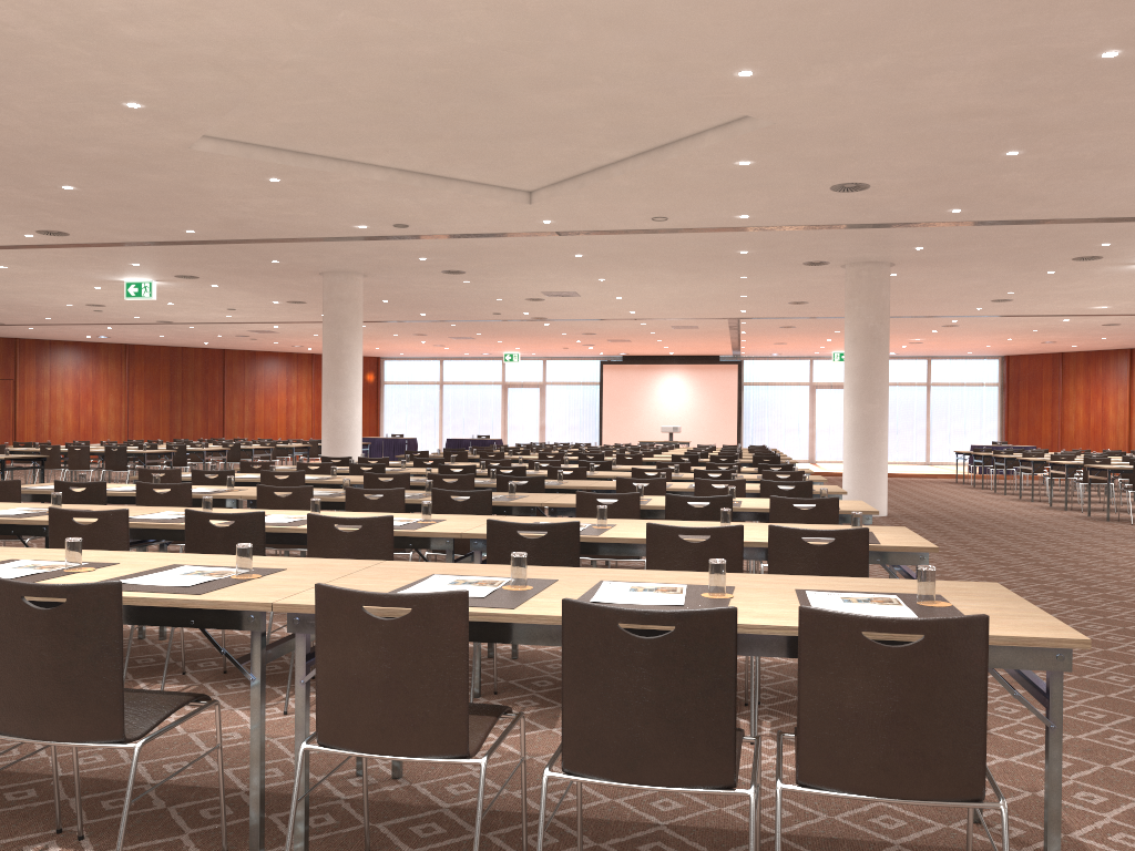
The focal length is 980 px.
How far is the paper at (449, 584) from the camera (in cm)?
325.9
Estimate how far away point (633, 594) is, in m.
3.151
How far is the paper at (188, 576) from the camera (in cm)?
341.0
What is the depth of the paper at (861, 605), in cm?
299.2
